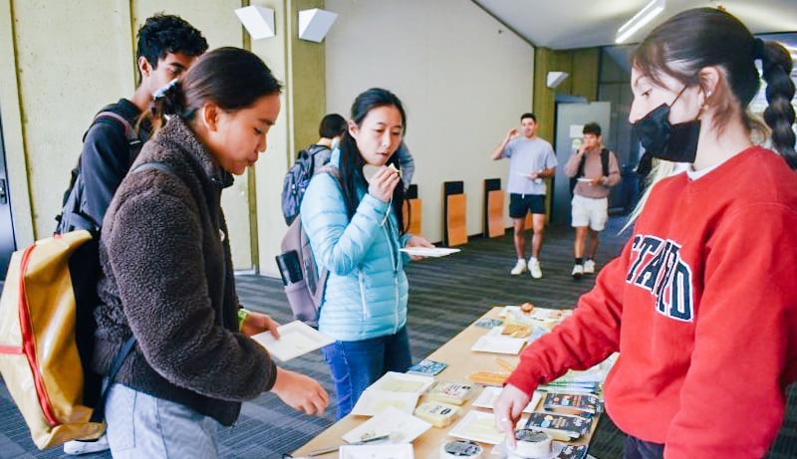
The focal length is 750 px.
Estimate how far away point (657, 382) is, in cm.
122.2
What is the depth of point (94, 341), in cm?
130.6
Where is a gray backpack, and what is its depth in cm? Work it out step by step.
Position in the image: (303, 269)
Edges: (301, 319), (325, 165)
Span in the image = sqrt((325 - 301)**2 + (319 - 165)**2) = 156 px
Actual span ~ 44.1 cm
Distance from the camera = focal length * actual span / span in the image = 750 * 44.1 / 156 = 212.0 cm
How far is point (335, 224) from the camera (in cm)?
193.7
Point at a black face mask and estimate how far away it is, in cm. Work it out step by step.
Position in the image: (665, 137)
Edges: (640, 138), (698, 136)
Span in the image = sqrt((698 - 640)**2 + (138 - 136)**2) = 58 px
Actual span ~ 9.7 cm
Distance from the camera = focal length * actual span / span in the image = 750 * 9.7 / 58 = 125.4 cm
